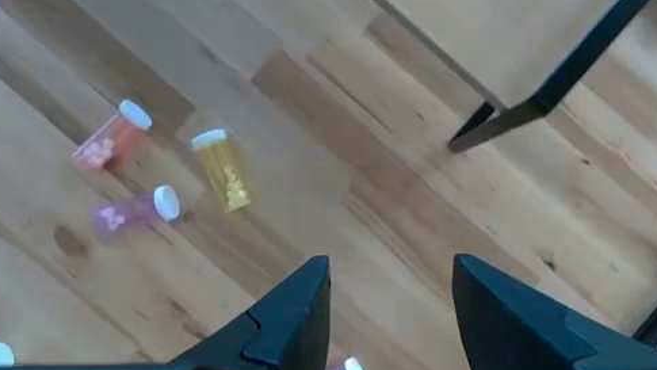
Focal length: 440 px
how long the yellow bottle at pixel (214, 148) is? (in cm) It measures roughly 7 cm.
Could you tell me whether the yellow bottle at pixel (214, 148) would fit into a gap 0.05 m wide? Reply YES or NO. YES
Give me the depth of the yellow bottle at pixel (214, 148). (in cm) Approximately 36 cm.
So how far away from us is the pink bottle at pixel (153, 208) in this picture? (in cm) I'd estimate 36 cm.
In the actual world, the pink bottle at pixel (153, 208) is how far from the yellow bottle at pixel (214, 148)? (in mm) 70 mm or so.
